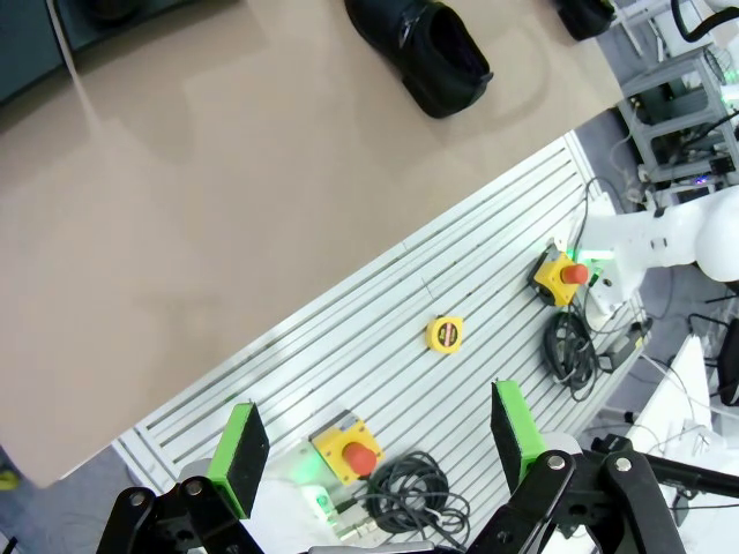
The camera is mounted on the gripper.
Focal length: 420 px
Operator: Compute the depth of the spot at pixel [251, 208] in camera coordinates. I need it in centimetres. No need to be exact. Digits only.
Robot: 43
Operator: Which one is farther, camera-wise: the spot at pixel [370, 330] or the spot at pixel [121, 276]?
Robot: spot at pixel [370, 330]
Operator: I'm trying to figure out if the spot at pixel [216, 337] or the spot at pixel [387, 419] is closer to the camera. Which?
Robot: spot at pixel [216, 337]
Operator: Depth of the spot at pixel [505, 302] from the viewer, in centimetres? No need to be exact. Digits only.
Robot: 74
